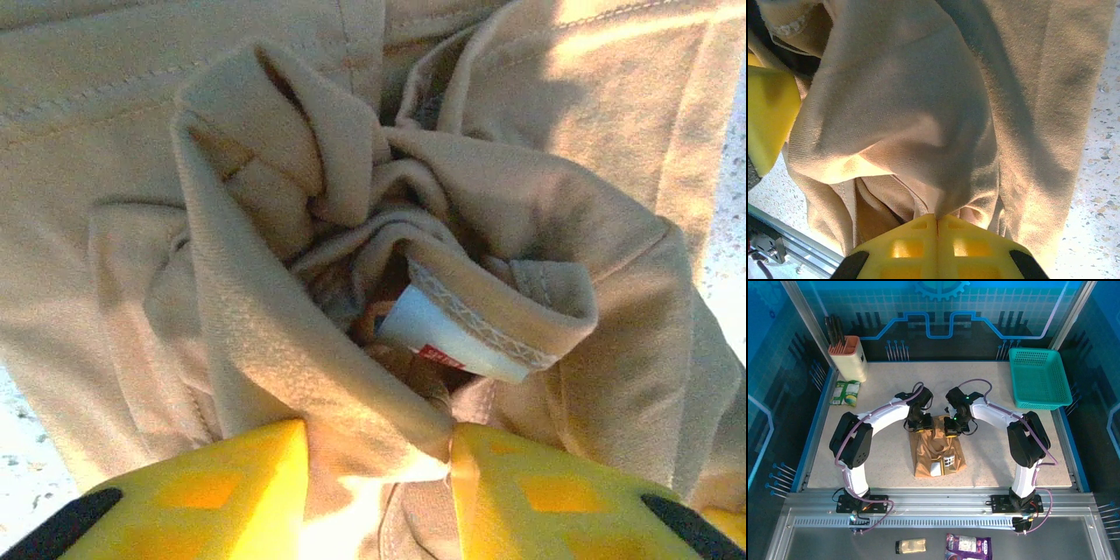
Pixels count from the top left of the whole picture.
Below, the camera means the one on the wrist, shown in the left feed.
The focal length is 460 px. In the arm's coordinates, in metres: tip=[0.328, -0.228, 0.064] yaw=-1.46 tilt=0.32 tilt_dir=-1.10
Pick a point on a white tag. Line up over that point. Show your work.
White tag: pixel (449, 338)
Spot straight below the gripper: (379, 446)
Error right in the image ≈ 0.016 m
Error up in the image ≈ 0.022 m
Image right, in the arm's axes = (cos(yaw), sin(yaw)) = (cos(-1.46), sin(-1.46)) = (0.111, -0.994)
Image up, in the arm's axes = (-sin(yaw), cos(yaw)) = (0.994, 0.111)
Move = error right × image right + error up × image up = 0.016 × (0.111, -0.994) + 0.022 × (0.994, 0.111) = (0.024, -0.013) m
Target = tip + move = (0.328, -0.228) + (0.024, -0.013) = (0.352, -0.241) m
Length of the move = √(0.024² + (-0.013)²) = 0.027 m
Already lined up (within 0.02 m)? 0.027 ≥ 0.02, so no
